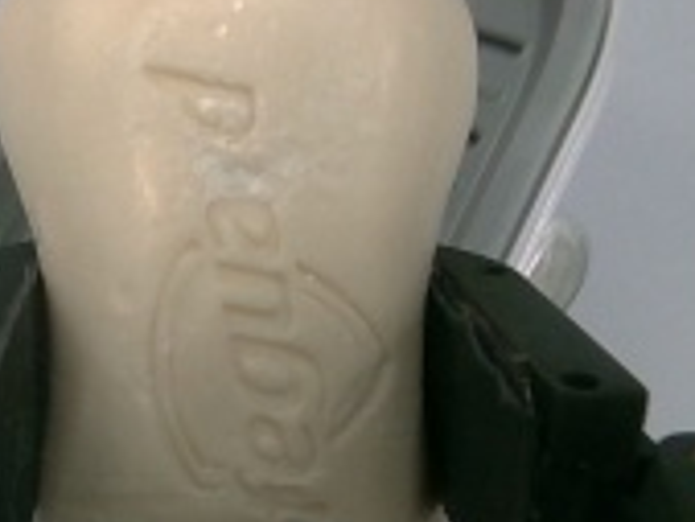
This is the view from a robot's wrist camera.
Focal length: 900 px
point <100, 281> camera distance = 88 millimeters
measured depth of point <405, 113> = 92 millimeters
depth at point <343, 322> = 91 millimeters
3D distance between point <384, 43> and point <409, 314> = 27 millimeters
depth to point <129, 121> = 86 millimeters
